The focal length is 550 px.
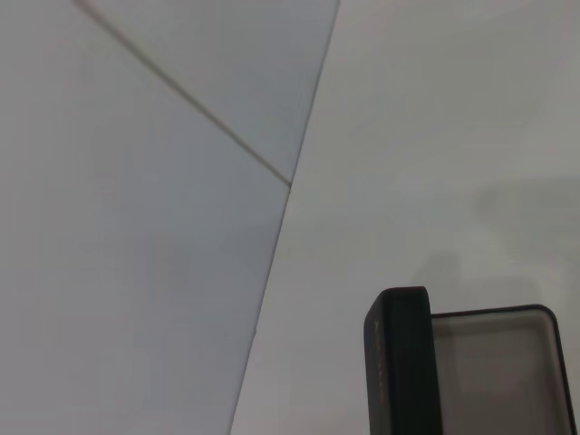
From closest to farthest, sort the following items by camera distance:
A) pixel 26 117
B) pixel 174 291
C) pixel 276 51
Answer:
1. pixel 26 117
2. pixel 174 291
3. pixel 276 51

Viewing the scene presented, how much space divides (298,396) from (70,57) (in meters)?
0.27

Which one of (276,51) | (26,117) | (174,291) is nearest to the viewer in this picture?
(26,117)

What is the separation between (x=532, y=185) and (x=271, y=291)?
0.21 meters

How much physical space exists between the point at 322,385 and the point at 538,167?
0.690 feet

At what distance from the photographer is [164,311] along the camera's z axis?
0.36 metres

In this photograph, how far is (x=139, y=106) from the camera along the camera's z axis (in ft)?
1.18

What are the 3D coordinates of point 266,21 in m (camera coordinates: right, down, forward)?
(-0.014, -0.167, 0.465)

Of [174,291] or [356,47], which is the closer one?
[174,291]

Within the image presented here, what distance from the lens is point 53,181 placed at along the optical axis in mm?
307

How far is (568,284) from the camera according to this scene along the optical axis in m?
0.33

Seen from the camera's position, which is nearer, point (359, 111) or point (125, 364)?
point (125, 364)

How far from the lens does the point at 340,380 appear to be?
15.31 inches

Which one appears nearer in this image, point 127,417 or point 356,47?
point 127,417

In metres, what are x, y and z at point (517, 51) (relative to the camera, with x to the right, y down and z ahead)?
(0.176, -0.128, 0.421)

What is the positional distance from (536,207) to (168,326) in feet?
0.83

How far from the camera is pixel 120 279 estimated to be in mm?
338

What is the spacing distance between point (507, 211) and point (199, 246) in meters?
0.21

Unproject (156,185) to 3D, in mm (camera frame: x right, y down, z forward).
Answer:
(-84, -23, 363)

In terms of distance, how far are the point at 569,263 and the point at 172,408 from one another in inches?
10.40

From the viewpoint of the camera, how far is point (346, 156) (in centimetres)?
47.1

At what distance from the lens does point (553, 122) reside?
0.38 meters

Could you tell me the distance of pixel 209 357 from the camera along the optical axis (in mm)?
396
